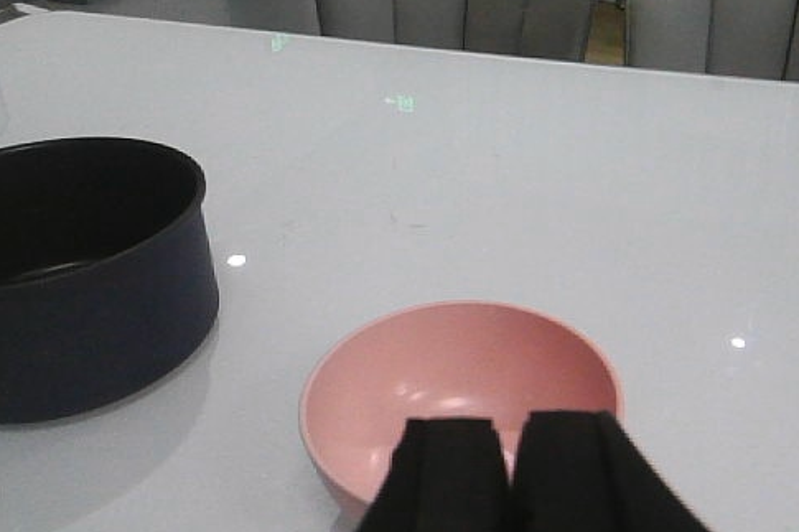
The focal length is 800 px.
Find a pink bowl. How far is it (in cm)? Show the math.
Position in the image: (493, 361)
Edges: (304, 435), (594, 347)
Apparent span = √((594 − 304)² + (435 − 347)²) = 303 px
Physical span ≈ 14.1 cm
Distance from the camera = focal length × physical span ÷ apparent span = 800 × 14.1 ÷ 303 = 37.2 cm
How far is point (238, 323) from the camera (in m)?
0.486
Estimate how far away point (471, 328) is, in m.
0.407
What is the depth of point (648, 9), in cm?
110.9
